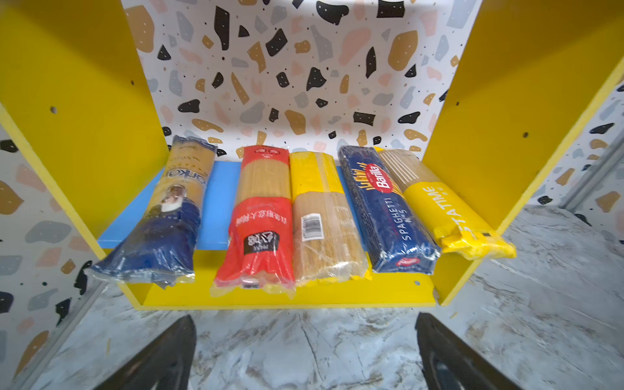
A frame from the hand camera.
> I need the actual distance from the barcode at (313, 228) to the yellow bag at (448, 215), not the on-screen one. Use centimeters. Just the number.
17.3
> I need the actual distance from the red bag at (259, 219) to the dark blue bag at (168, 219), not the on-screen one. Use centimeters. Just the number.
9.8
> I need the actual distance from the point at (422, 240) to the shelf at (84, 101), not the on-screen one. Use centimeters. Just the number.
39.1
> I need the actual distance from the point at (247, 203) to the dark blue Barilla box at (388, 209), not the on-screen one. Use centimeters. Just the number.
17.2
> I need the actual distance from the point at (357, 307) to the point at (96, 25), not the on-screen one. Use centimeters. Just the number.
49.2
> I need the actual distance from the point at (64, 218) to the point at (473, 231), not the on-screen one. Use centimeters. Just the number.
61.9
